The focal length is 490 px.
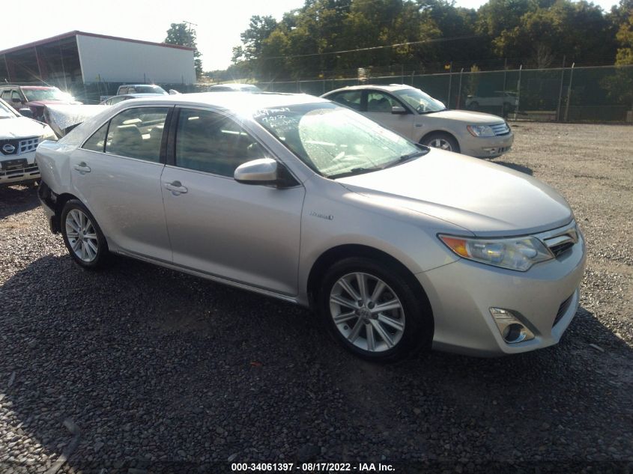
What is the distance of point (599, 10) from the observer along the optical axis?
139ft

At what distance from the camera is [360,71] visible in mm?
35812

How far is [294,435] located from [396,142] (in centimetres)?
256

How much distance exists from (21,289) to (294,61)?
5010cm

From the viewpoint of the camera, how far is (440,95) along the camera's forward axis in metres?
25.2

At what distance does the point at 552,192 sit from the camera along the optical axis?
3488 mm

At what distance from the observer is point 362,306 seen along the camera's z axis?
304 centimetres

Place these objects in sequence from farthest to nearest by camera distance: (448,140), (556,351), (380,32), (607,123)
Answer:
(380,32) → (607,123) → (448,140) → (556,351)

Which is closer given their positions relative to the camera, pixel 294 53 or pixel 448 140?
pixel 448 140

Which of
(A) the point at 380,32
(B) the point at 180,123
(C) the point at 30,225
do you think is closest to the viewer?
(B) the point at 180,123

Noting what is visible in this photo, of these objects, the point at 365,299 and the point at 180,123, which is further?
the point at 180,123

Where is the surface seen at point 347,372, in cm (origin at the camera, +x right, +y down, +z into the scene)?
(20, 84, 305)

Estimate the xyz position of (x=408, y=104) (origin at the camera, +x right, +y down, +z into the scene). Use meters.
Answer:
(1.84, -2.64, 9.76)

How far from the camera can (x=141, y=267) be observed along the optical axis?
4.81 meters

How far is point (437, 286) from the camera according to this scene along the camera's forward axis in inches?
106

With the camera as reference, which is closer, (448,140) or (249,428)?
(249,428)

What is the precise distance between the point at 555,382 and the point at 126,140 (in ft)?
12.1

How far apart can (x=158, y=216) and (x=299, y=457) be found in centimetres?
223

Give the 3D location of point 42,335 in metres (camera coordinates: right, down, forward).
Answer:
(-2.00, 0.72, 3.56)

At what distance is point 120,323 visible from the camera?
3727 millimetres

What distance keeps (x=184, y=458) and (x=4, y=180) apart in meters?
6.80

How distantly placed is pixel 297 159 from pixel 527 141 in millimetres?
12690

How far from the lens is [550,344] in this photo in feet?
9.04
